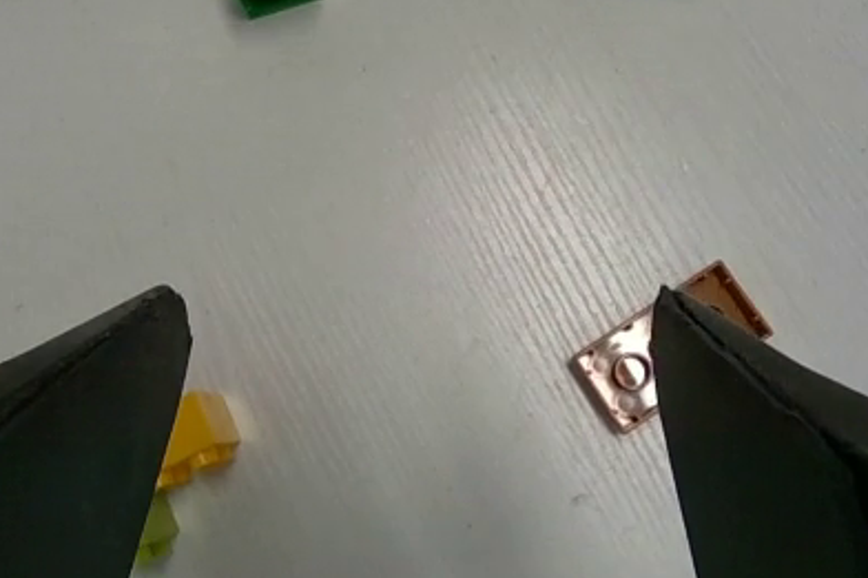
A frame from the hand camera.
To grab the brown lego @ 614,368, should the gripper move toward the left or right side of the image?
right
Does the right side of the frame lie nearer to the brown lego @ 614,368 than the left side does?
yes
